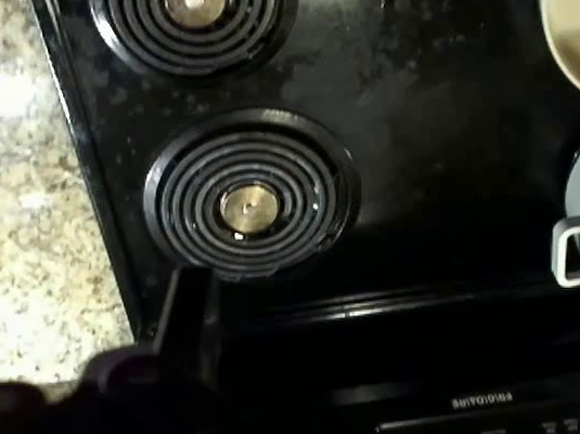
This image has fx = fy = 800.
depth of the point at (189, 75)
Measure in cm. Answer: ~77.8 centimetres
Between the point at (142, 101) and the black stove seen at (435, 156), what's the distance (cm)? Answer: ~31.9 centimetres
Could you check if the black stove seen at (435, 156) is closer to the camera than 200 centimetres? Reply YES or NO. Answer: YES
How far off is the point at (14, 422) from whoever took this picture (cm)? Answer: ~10.3 centimetres
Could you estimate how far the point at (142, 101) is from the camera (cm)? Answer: ~79.1 centimetres
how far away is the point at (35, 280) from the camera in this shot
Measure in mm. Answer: ~971 millimetres
